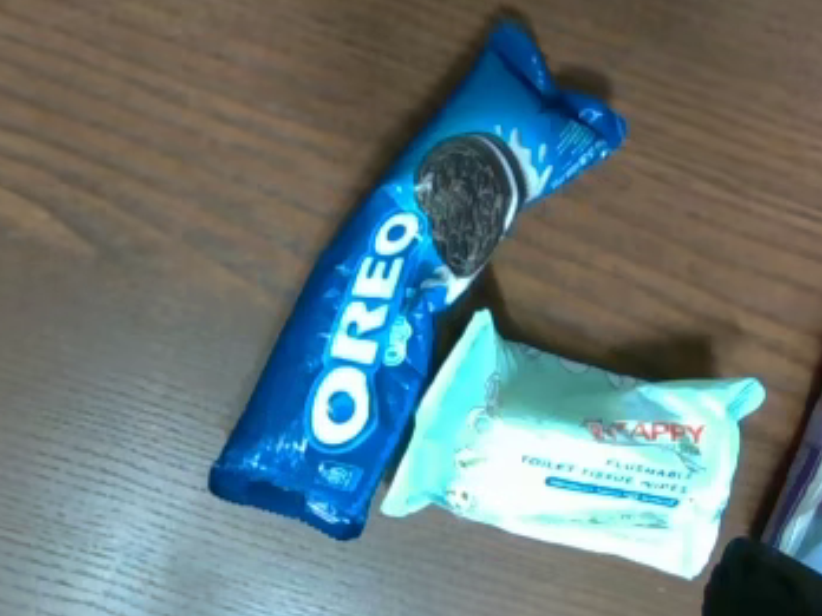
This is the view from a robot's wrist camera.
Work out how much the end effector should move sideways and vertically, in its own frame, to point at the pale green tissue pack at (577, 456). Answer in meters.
0.081 meters right, 0.088 meters down
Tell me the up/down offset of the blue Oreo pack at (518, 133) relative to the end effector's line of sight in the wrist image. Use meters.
0.011 meters up
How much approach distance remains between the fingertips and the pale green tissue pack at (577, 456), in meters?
about 0.142 meters
